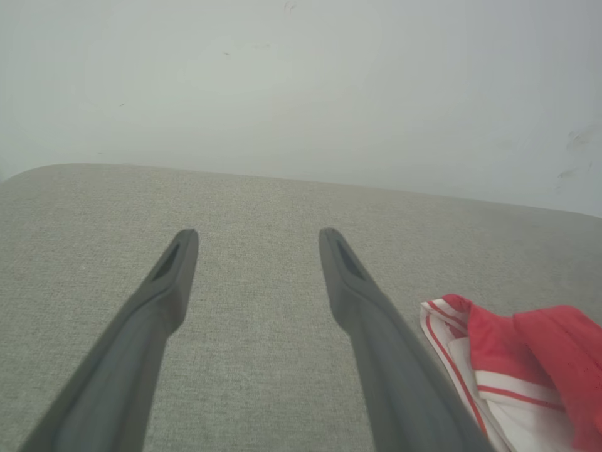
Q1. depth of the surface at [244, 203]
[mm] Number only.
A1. 394

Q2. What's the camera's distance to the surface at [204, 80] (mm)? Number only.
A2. 574

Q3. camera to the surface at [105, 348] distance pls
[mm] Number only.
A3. 60

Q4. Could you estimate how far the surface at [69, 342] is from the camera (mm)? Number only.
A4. 197

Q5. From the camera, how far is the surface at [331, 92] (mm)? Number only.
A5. 619

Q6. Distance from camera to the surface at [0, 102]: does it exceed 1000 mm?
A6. No.

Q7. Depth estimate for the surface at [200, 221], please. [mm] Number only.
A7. 339

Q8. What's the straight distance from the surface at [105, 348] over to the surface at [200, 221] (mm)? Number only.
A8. 290

